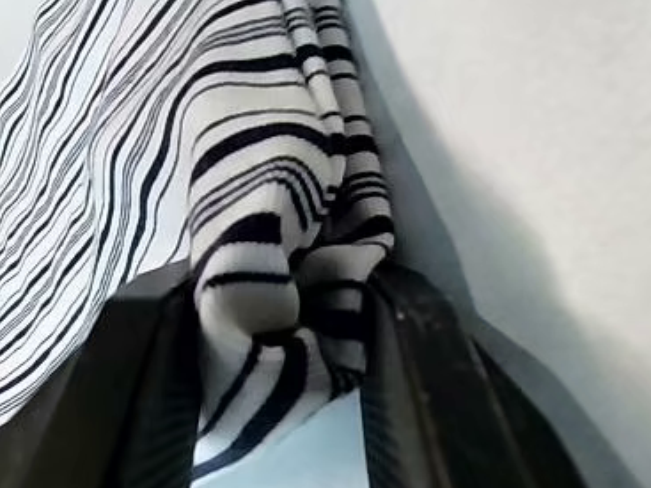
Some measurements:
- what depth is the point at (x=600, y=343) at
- around 77 mm
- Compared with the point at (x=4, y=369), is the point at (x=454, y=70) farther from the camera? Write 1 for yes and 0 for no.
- 0
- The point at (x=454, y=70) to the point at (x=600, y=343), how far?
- around 52 mm
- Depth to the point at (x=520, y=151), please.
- around 87 mm
